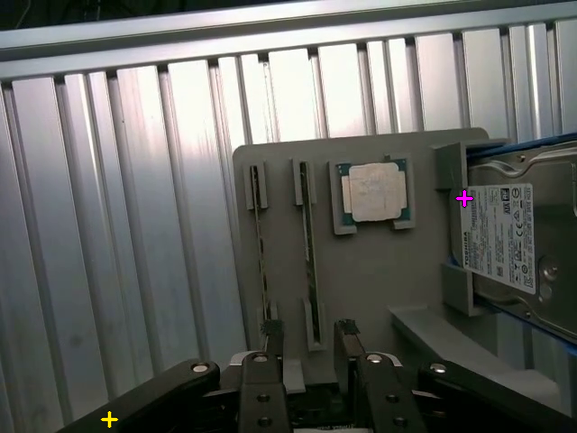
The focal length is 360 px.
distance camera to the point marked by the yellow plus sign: 7.6 centimetres
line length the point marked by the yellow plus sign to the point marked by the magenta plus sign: 25.2 centimetres
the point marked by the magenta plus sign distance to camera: 25.6 centimetres
